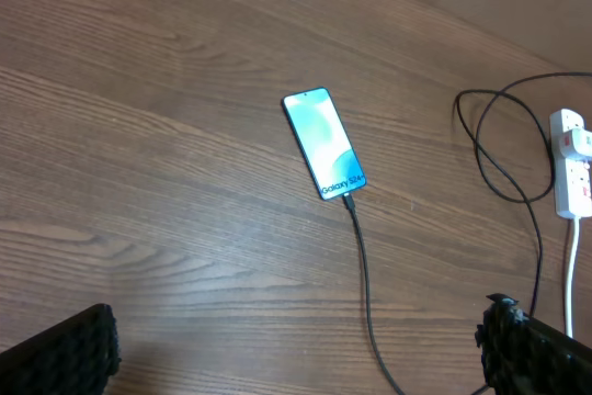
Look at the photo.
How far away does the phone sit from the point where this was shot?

About 50.5 centimeters

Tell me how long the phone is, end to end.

About 15.3 centimeters

